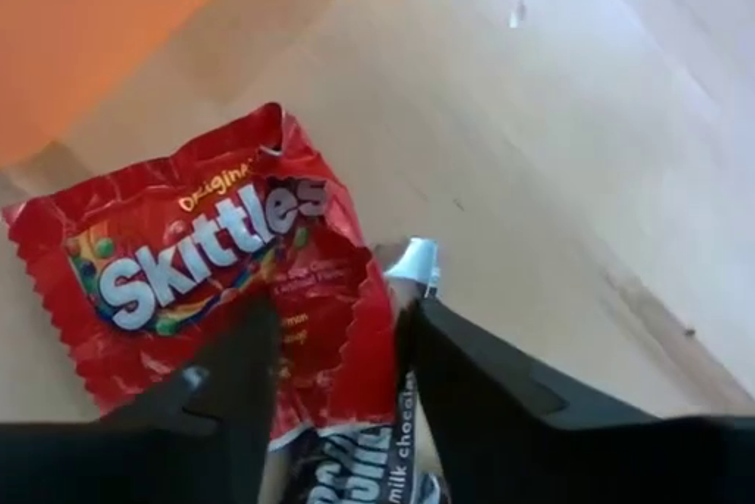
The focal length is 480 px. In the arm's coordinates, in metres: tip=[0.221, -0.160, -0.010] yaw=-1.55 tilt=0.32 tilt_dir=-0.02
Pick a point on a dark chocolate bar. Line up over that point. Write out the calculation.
Dark chocolate bar: pixel (356, 456)
Going straight down, the gripper lands at: (354, 324)
Gap right in the image ≈ -0.001 m
Gap up in the image ≈ -0.027 m
Image right, in the arm's axes = (cos(yaw), sin(yaw)) = (cos(-1.55), sin(-1.55)) = (0.021, -1.000)
Image up, in the arm's axes = (-sin(yaw), cos(yaw)) = (1.000, 0.021)
Move = gap right * image right + gap up * image up = -0.001 * (0.021, -1.000) + (-0.027) * (1.000, 0.021) = (-0.027, 0.000) m
Goal = tip + move = (0.221, -0.160) + (-0.027, 0.000) = (0.194, -0.160) m
Distance to move = sqrt((-0.027)^2 + 0.000^2) = 0.027 m
Already lined up (within 0.02 m)? 0.027 >= 0.02, so no
